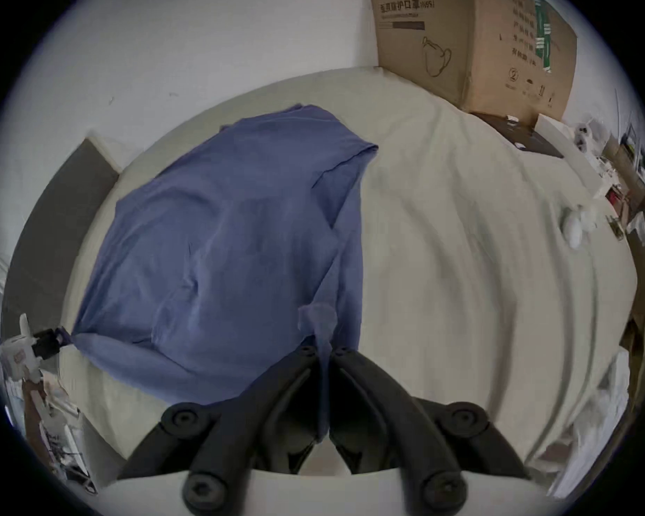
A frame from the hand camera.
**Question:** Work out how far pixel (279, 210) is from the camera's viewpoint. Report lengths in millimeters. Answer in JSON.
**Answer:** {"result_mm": 207}

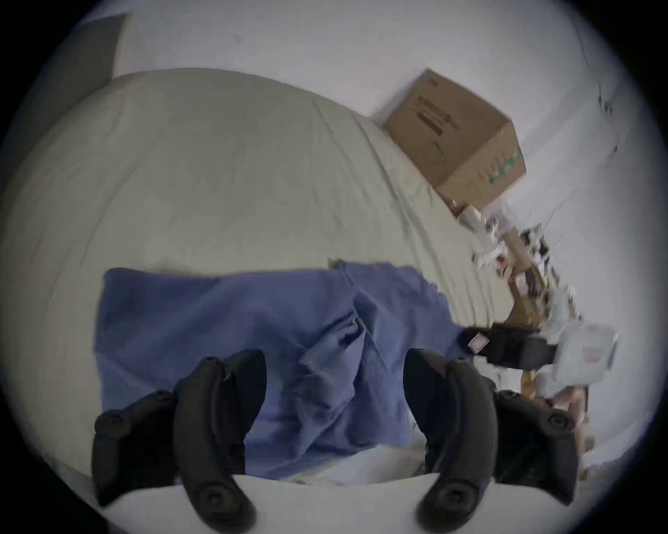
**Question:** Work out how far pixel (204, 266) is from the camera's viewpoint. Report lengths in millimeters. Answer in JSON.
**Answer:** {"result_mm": 158}

